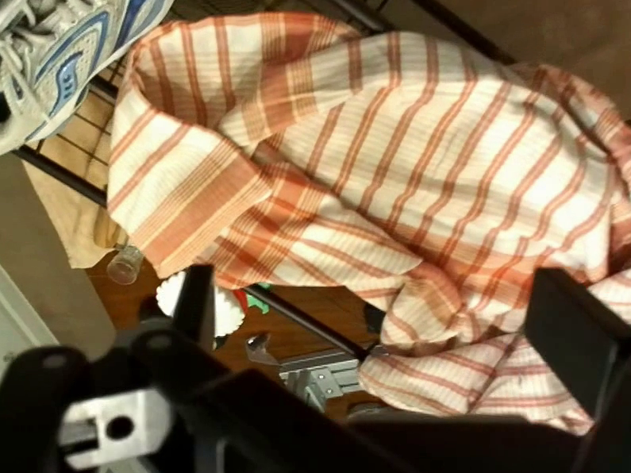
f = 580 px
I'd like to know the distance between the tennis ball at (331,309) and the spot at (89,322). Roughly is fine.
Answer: The camera can't see the tennis ball from here.
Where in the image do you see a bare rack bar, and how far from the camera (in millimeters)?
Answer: (302,321), 620 millimetres
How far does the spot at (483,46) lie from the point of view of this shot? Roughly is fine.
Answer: 594 millimetres
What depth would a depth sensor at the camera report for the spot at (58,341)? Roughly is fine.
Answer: 2261 millimetres
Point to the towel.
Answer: (436,143)
